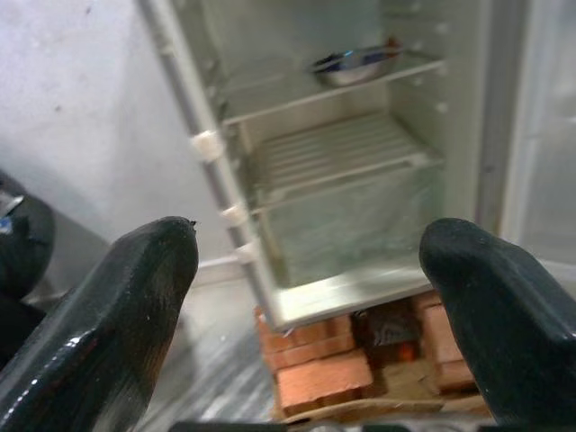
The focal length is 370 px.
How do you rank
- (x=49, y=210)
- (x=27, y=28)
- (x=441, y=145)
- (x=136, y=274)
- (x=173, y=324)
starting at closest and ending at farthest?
(x=136, y=274) → (x=173, y=324) → (x=441, y=145) → (x=27, y=28) → (x=49, y=210)

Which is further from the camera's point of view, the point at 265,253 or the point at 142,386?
the point at 265,253

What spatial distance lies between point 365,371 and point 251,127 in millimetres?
606

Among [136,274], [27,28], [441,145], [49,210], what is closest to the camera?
[136,274]

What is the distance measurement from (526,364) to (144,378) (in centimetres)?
7.1

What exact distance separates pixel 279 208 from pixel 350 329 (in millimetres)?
330

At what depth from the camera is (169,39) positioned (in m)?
0.42

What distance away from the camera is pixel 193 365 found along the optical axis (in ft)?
3.18

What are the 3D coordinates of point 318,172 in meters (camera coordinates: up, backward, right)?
(0.084, -0.694, 0.054)

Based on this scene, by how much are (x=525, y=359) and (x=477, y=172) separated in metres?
0.58

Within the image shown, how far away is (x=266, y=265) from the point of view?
2.252 ft

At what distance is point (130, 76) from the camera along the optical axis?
33.51 inches

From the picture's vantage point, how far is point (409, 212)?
0.73 metres

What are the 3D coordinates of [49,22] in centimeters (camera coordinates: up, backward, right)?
(41.9, -78.6, -51.8)

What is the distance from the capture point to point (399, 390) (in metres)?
0.80

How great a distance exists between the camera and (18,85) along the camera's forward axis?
33.52 inches

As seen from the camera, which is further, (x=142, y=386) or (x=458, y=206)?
(x=458, y=206)

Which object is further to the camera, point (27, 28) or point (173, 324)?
point (27, 28)

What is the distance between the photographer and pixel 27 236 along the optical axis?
78.3 cm

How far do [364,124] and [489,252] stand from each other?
30.84 inches

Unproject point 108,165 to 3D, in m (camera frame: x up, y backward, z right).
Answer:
(0.136, -0.966, -0.481)

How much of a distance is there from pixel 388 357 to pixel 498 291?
2.877 ft

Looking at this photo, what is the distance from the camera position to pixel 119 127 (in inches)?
35.95
